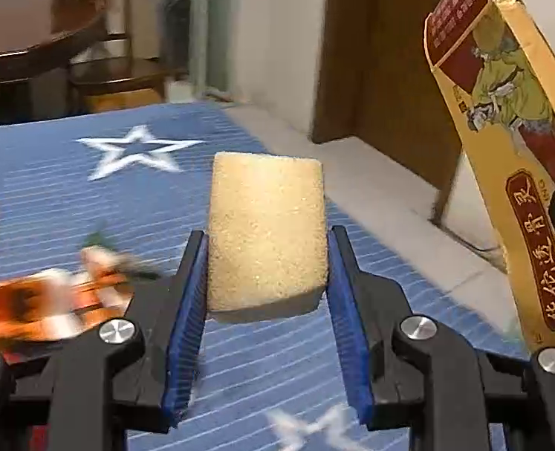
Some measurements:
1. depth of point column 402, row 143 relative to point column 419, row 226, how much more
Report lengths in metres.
0.35 metres
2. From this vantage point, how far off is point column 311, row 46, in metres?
2.21 metres
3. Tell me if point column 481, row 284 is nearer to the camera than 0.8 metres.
no
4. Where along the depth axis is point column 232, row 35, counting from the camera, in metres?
2.52 metres
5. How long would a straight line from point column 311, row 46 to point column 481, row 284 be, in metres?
1.43 metres
